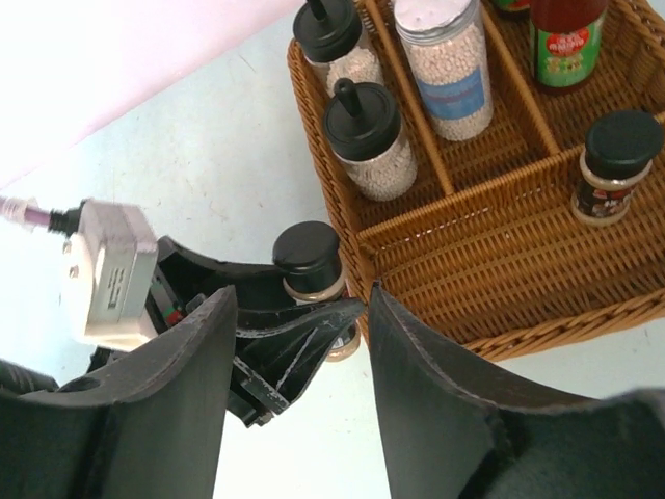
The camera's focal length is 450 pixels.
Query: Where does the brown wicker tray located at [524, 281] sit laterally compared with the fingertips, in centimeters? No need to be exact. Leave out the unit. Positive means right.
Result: 18
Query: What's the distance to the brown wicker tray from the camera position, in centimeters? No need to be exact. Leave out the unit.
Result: 37
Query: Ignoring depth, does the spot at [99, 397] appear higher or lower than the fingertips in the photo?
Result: lower
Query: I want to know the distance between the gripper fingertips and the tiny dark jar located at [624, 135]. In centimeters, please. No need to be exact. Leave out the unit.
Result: 25
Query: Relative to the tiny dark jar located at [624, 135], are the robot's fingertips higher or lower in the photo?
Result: lower
